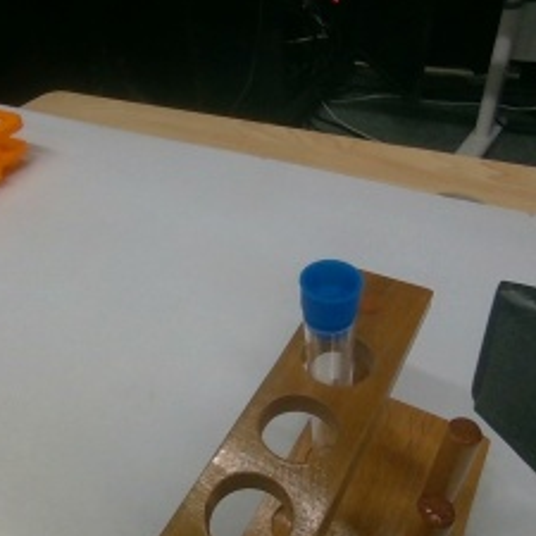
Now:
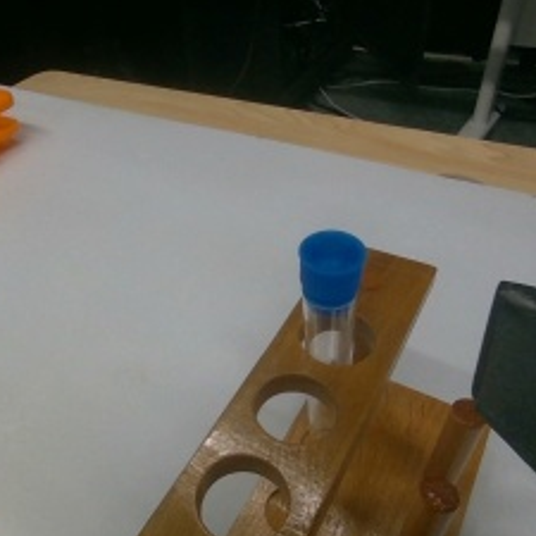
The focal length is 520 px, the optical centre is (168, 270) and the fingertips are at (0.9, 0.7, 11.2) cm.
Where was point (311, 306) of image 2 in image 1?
[311, 331]
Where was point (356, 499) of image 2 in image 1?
[358, 514]
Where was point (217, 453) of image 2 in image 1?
[225, 471]
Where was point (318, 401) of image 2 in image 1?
[319, 420]
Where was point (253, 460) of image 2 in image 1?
[259, 478]
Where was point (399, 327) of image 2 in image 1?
[397, 348]
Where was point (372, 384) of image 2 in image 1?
[372, 404]
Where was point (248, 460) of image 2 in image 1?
[254, 478]
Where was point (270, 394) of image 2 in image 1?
[274, 413]
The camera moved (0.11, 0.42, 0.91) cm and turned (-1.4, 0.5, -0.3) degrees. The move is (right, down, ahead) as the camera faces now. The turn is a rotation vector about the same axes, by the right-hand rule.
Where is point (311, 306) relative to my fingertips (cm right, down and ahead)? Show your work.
Same point in image 1: (311, 331)
Lens distortion: small
With the camera's turn undone = (311, 331) rotated by (1.4, -0.5, 0.3) degrees = (305, 319)
Shift in y = 319 - 306 = 13 px
Pixels from centre = 319 - 270 = 49 px
Depth = (focal length * move down - pixels from centre * move ahead) / shift = (520 * 0.42 - 49 * 0.91) / 13 = (218.4 - 44.59) / 13 = 173.81 / 13 = 13.4 cm
Right of the camera = (x - centre x) * depth / focal length = (311 - 168) * 13.4 / 520 = 3.7 cm
Down from the camera = (y - centre y) * depth / focal length = (306 - 270) * 13.4 / 520 = 0.9 cm
From the fingertips = (right, down, depth) - fingertips = (3.7, 0.9, 13.4) - (0.9, 0.7, 11.2) = (2.8, 0.2, 2.2) cm
Would closing now pinch that exact spot? no
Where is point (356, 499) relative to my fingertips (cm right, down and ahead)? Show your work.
Same point in image 1: (358, 514)
Lens distortion: small
With the camera's turn undone = (358, 514) rotated by (1.4, -0.5, 0.3) degrees = (350, 499)
Shift in x = 350 - 356 = -6 px, too small to triangulate
Depth ≈ 19.0 cm
Right of the camera = (x - centre x) * depth / focal length = (356 - 168) * 19.0 / 520 = 6.9 cm
Down from the camera = (y - centre y) * depth / focal length = (499 - 270) * 19.0 / 520 = 8.4 cm
From the fingertips = (right, down, depth) - fingertips = (6.9, 8.4, 19.0) - (0.9, 0.7, 11.2) = (6.0, 7.7, 7.8) cm
Would closing now pinch that exact spot? no
